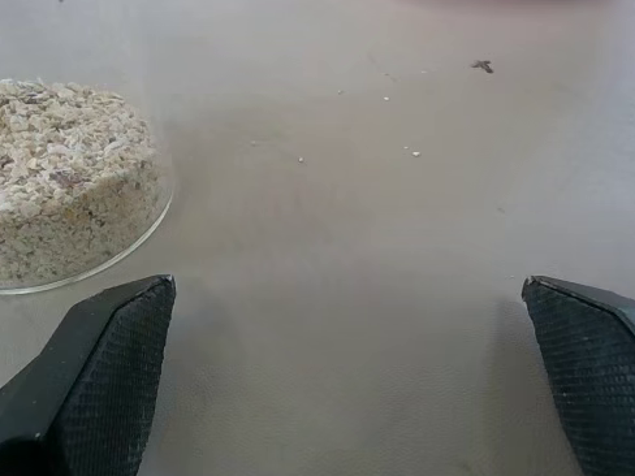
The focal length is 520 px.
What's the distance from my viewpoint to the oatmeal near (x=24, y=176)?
It's 10.8 cm away.
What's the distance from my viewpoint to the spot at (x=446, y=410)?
It's 9.4 cm away.
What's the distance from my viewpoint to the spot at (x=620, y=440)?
It's 7.1 cm away.
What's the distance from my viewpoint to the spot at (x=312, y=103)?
It's 15.9 cm away.
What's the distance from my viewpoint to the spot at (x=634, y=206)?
It's 13.1 cm away.
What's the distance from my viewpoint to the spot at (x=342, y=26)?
It's 19.4 cm away.
